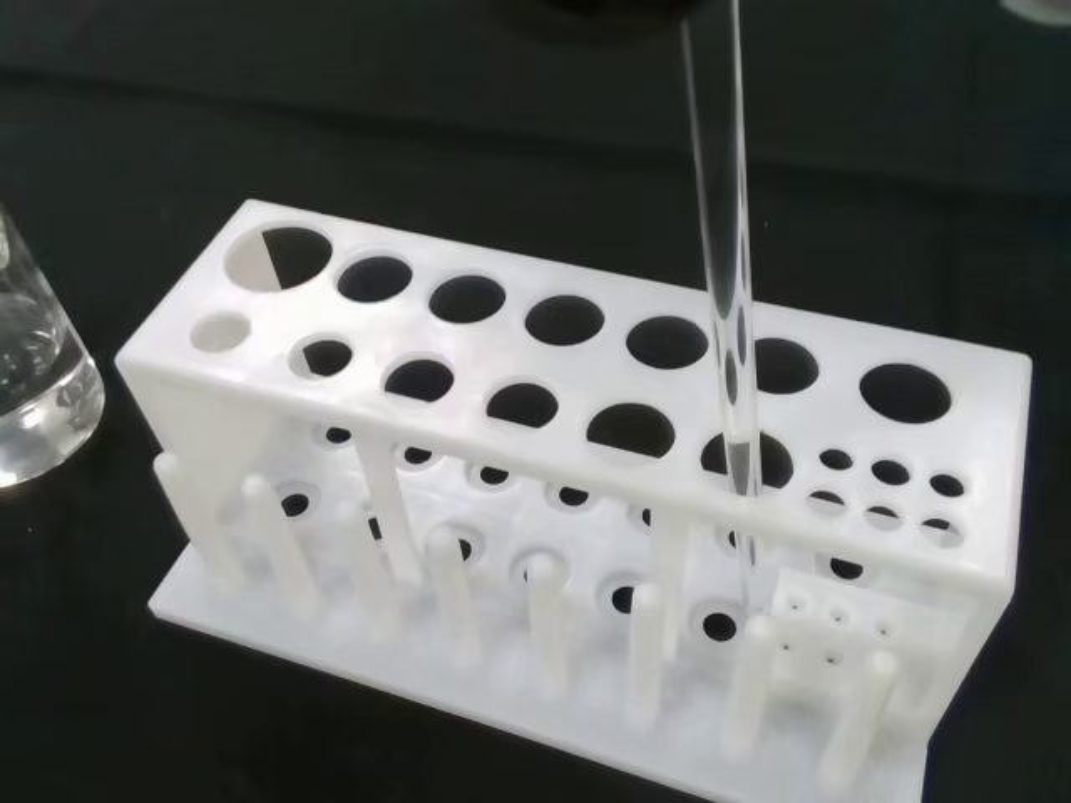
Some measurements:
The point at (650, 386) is 0.089 meters above the work surface.
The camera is 0.285 meters above the work surface.
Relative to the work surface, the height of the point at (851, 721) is 0.042 meters.
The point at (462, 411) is 0.091 meters above the work surface.
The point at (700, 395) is 0.089 meters above the work surface.
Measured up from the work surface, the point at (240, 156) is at 0.000 meters.
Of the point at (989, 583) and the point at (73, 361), the point at (989, 583) is higher.
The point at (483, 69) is 0.000 meters above the work surface.
